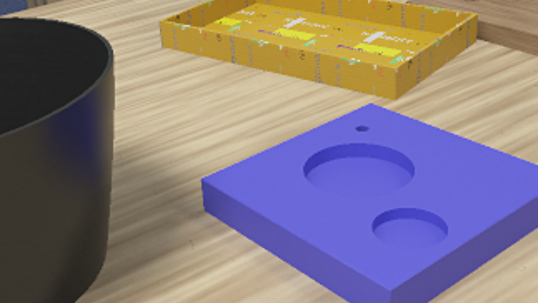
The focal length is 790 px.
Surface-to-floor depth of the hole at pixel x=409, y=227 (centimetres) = 0.5
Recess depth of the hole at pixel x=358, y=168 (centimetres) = 0.7
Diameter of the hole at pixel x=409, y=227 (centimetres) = 2.6
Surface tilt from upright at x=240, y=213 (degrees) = 1
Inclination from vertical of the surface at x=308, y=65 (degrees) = 0
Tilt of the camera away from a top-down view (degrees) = 62
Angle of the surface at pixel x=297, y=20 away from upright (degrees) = 90
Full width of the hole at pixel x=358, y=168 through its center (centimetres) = 4.4
